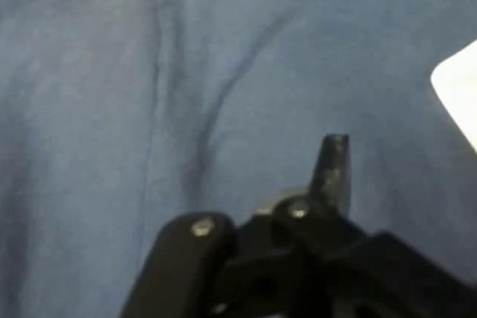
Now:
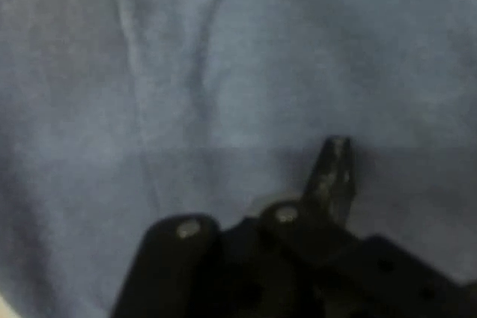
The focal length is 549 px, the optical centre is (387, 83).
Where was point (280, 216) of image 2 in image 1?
on the gripper
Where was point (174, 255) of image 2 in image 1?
on the gripper
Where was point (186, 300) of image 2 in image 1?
on the gripper
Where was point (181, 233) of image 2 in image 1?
on the gripper
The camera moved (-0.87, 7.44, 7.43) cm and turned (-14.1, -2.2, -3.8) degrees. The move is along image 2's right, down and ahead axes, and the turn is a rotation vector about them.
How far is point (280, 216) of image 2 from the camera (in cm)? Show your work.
Same point in image 1: it moves with the camera, so can't triangulate
Estimated depth ≈ 11.3 cm
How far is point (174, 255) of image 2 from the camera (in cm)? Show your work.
Same point in image 1: it moves with the camera, so can't triangulate
Estimated depth ≈ 10.0 cm
